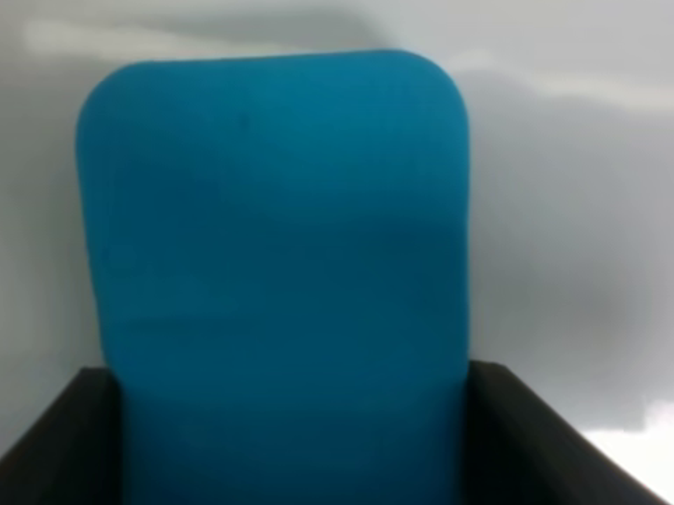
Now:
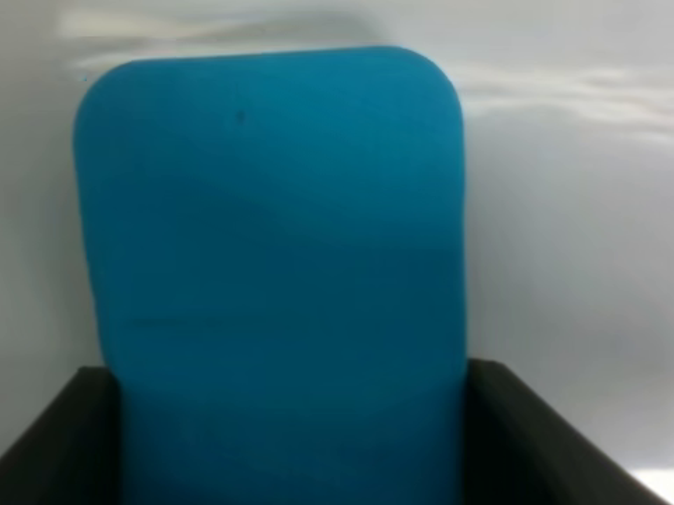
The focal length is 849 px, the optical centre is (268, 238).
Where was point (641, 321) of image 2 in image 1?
out of view
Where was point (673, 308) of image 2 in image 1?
out of view
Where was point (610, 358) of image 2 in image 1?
out of view
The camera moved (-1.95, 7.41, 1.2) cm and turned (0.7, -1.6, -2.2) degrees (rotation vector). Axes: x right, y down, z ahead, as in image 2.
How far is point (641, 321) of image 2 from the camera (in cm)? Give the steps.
Match in image 1: out of view, so can't triangulate
Estimated depth ≈ 13.4 cm
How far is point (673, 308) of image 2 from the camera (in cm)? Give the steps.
Match in image 1: out of view, so can't triangulate
Estimated depth ≈ 13.4 cm
